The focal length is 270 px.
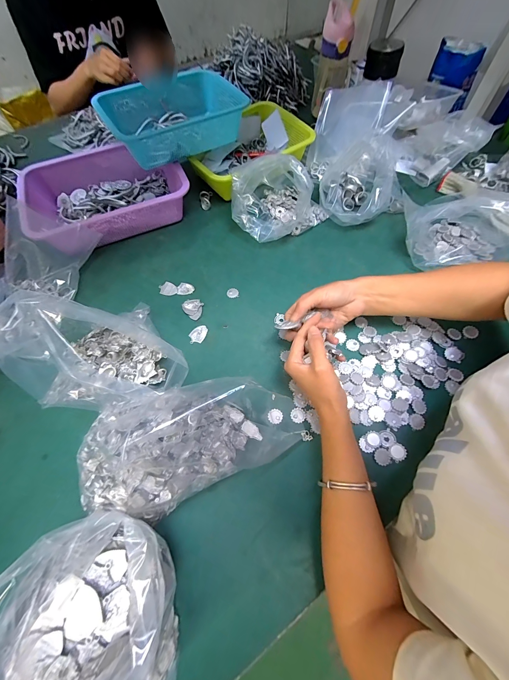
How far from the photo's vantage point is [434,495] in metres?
0.219

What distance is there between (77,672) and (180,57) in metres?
2.336

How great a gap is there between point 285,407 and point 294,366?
0.087 meters

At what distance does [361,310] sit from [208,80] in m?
0.605

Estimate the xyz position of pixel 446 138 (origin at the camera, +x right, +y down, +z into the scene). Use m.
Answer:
(0.425, -0.445, 0.603)

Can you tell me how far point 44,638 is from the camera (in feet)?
0.707

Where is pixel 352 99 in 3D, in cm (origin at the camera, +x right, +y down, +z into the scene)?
(21.3, -52.2, 59.2)

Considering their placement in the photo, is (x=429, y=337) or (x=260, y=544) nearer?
(x=260, y=544)

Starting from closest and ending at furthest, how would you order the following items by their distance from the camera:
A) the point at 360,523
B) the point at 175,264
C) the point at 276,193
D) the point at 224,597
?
the point at 360,523, the point at 224,597, the point at 175,264, the point at 276,193

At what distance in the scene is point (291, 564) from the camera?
0.311 metres

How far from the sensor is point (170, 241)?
0.564 m

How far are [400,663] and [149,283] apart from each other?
54.6 centimetres

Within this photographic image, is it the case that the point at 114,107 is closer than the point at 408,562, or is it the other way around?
the point at 408,562

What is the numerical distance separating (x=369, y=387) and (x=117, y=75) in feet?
3.378

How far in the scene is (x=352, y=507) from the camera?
280mm

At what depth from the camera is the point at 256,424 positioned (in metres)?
0.358

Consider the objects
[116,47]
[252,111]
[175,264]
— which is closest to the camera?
[175,264]

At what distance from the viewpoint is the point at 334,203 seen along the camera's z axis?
0.555 m

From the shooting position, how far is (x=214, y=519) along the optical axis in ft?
1.076

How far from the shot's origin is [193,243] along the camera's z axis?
558mm

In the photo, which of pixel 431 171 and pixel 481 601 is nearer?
pixel 481 601

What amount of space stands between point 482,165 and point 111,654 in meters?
1.009

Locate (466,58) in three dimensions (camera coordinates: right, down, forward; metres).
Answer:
(1.100, -1.455, 1.411)
